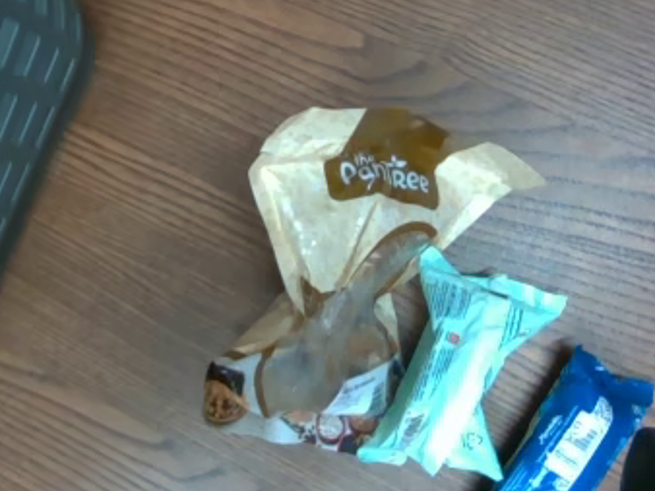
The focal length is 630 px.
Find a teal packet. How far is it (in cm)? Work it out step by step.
Pixel: (467, 365)
Opposite edges: (426, 471), (495, 275)
Size in the image = sqrt((495 - 426)**2 + (471 - 275)**2) = 208 px
Physical size ~ 11.4 cm
Distance from the camera = focal length * physical size / size in the image = 630 * 11.4 / 208 = 34.5 cm
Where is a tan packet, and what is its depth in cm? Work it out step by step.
Pixel: (367, 181)
Opposite edges: (224, 426), (430, 123)
Size in the image = sqrt((430 - 224)**2 + (426 - 123)**2) = 366 px
Physical size ~ 18.6 cm
Distance from the camera = focal length * physical size / size in the image = 630 * 18.6 / 366 = 32.0 cm
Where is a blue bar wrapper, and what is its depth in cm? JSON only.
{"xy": [541, 470], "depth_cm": 33.8}
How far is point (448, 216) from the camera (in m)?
0.347
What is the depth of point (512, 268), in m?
0.373
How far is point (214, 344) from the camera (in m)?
0.404
